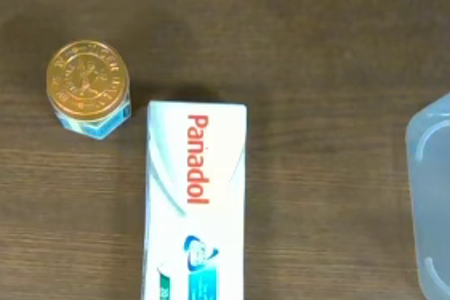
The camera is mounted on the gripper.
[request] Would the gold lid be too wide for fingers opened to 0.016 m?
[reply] yes
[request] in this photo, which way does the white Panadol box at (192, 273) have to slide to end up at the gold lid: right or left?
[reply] left
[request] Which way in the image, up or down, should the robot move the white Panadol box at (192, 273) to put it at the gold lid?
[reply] up
